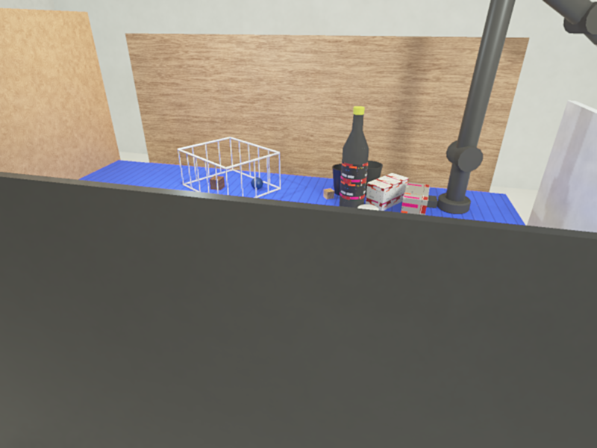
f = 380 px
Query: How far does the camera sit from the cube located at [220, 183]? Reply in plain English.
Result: The photo places the cube located at [220, 183] at a depth of 127.1 cm.
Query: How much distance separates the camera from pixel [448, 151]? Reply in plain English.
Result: The distance between the camera and pixel [448, 151] comes out to 110.4 cm.
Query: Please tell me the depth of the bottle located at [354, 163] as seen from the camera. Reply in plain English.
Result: The bottle located at [354, 163] has a depth from the camera of 106.3 cm.
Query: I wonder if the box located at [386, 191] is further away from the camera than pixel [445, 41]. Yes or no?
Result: no
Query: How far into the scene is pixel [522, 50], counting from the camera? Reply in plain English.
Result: Seen from the camera, pixel [522, 50] lies at a depth of 125.9 cm.
